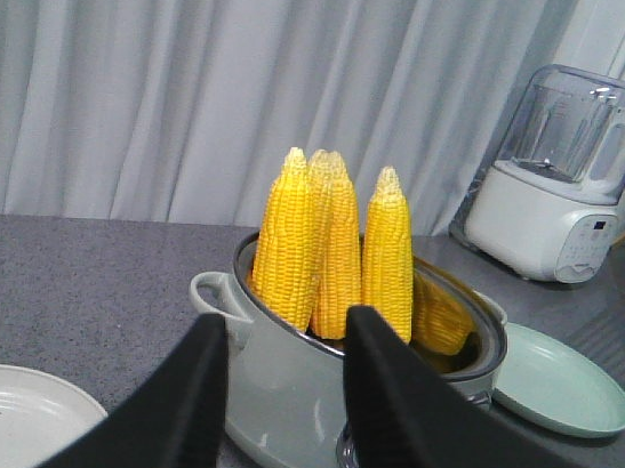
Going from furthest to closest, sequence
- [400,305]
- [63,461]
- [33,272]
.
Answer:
[33,272]
[400,305]
[63,461]

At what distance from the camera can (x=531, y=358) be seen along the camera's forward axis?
754 millimetres

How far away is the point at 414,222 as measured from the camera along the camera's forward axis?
1.059 m

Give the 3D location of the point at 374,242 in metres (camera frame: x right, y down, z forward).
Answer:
(0.059, 0.009, 0.545)

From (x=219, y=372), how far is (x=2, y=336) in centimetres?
47.6

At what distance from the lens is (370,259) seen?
1.798 ft

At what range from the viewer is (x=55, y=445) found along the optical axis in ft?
1.304

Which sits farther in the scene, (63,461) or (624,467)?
(624,467)

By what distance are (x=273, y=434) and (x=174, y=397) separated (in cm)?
35.5

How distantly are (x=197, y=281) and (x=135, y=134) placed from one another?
36.8 cm

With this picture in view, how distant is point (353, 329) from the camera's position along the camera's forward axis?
0.107 meters

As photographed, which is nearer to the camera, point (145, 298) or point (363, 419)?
point (363, 419)

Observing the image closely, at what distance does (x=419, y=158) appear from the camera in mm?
1012

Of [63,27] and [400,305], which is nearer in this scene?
[400,305]

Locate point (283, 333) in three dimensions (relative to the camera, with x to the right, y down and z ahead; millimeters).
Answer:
(-21, 71, 400)

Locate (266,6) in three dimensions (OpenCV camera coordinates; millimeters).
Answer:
(-61, -305, 738)

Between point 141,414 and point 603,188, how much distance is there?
42.80 inches

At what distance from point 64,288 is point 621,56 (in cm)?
102.9

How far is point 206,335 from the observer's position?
3.99 inches

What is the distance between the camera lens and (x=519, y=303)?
0.959m

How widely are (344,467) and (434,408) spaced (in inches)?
13.84

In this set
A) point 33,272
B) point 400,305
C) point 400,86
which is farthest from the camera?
point 400,86

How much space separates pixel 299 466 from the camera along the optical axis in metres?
0.412
